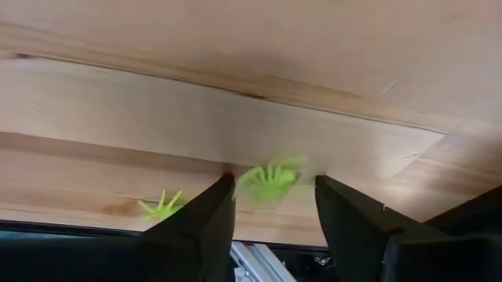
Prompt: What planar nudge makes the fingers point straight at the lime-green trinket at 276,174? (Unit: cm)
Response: left: 0.2 cm, then up: 0.7 cm

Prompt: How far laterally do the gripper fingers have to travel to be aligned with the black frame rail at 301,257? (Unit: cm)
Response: right: 2.4 cm

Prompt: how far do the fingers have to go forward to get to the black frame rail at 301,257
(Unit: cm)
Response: roughly 5.3 cm

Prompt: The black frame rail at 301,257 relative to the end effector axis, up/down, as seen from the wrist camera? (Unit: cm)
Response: down: 9.4 cm

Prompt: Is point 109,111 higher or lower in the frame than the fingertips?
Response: higher

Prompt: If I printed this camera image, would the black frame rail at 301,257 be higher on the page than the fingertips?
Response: no

